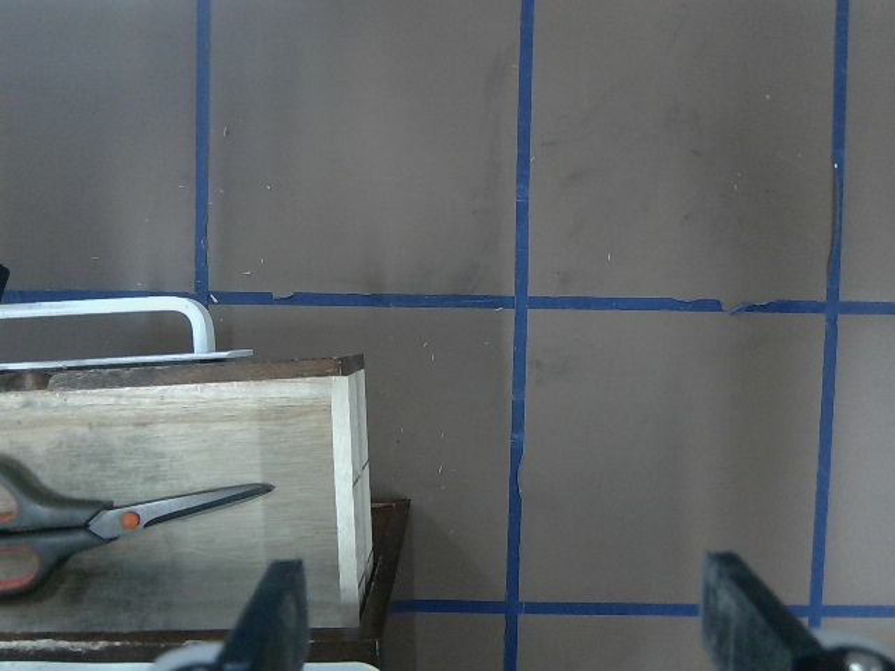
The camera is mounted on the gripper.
I need to center on the handle @ [30, 555]. Shift left or right?
Answer:
left
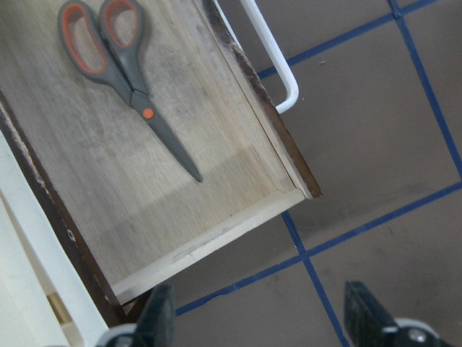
I need to center on the drawer @ [132, 220]. Shift left or right?
Answer:
left
